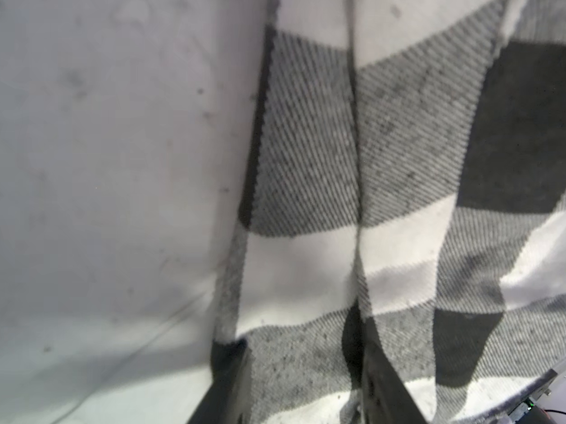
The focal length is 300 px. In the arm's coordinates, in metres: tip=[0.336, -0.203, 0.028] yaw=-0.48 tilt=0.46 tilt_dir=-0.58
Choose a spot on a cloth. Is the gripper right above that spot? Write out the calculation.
Cloth: pixel (484, 73)
Going straight down, the gripper lands at: (302, 351)
Offset right in the picture ≈ 0.033 m
Offset up in the picture ≈ 0.080 m
Picture right, in the arm's axes = (cos(yaw), sin(yaw)) = (cos(-0.48), sin(-0.48)) = (0.887, -0.462)
Picture up, in the arm's axes = (-sin(yaw), cos(yaw)) = (0.462, 0.887)
Move = offset right × picture right + offset up × picture up = 0.033 × (0.887, -0.462) + 0.080 × (0.462, 0.887) = (0.066, 0.056) m
Target = tip + move = (0.336, -0.203) + (0.066, 0.056) = (0.402, -0.147) m
Distance to move = √(0.066² + 0.056²) = 0.087 m
Lined up (within 0.02 m)? 0.087 ≥ 0.02, so no
